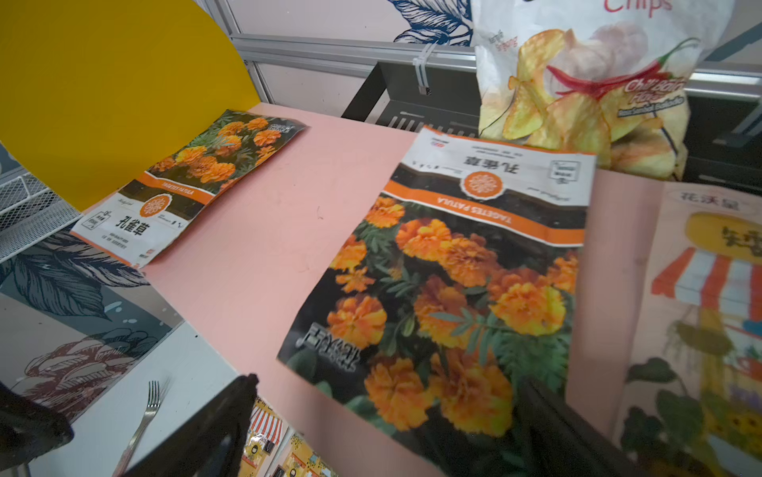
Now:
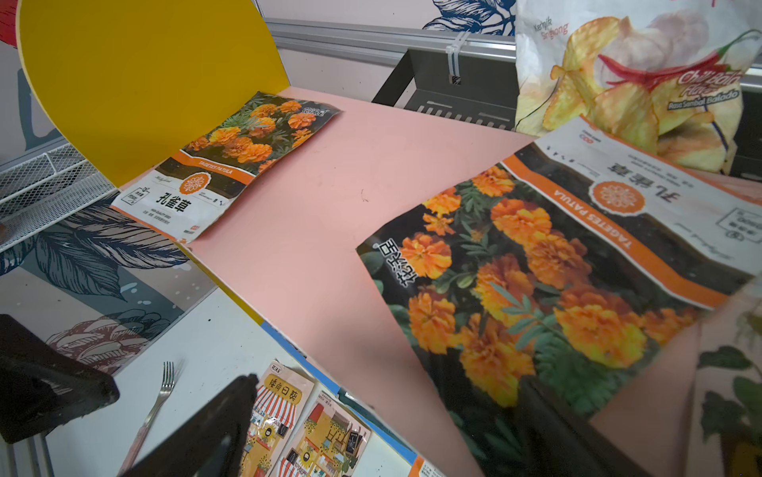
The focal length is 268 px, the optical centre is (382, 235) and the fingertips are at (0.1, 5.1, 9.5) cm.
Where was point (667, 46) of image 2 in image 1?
[609, 57]
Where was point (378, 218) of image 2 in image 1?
[330, 236]
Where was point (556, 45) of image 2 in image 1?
[510, 57]
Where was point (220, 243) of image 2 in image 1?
[174, 267]
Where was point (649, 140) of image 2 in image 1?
[601, 146]
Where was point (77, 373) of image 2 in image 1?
[30, 414]
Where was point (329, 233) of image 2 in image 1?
[281, 253]
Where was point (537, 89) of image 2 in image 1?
[498, 99]
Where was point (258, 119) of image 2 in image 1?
[225, 137]
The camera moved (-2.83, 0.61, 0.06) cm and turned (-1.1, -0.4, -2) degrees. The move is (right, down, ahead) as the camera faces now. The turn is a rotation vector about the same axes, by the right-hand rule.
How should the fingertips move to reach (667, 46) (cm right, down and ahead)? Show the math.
Match in image 1: (609, 57)
Lens distortion: small
With the camera's turn undone = (609, 57) rotated by (1.1, 0.4, 2) degrees = (621, 57)
Disparity in x = 621 - 667 = -46 px
Pixels from centre = 621 - 382 = 239 px
Depth = (focal length * move right - pixels from centre * move ahead) / disparity = (268 * (-2.83) - 239 * 0.06) / (-46) = (-758.44 - 14.34) / (-46) = -772.78 / (-46) = 16.8 cm
Right of the camera ~ 18.0 cm
Down from the camera ~ -11.1 cm
Offset = (right, down, depth) - fingertips = (18.0, -11.1, 16.8) - (0.1, 5.1, 9.5) = (17.9, -16.2, 7.3) cm
Is that point where the fingertips would close? no
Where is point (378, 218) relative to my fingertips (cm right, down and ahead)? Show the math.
Match in image 1: (330, 236)
Lens distortion: small
With the camera's turn undone = (330, 236) rotated by (1.1, 0.4, 2) degrees = (332, 229)
Disparity in x = 332 - 378 = -46 px
Pixels from centre = 332 - 382 = -50 px
Depth = (focal length * move right - pixels from centre * move ahead) / disparity = (268 * (-2.83) - (-50) * 0.06) / (-46) = (-758.44 - (-3)) / (-46) = -755.44 / (-46) = 16.4 cm
Right of the camera = (x - centre x) * depth / focal length = (378 - 382) * 16.4 / 268 = -0.2 cm
Down from the camera = (y - centre y) * depth / focal length = (218 - 235) * 16.4 / 268 = -1.0 cm
Offset = (right, down, depth) - fingertips = (-0.2, -1.0, 16.4) - (0.1, 5.1, 9.5) = (-0.3, -6.1, 6.9) cm
Is that point where the fingertips would close? no
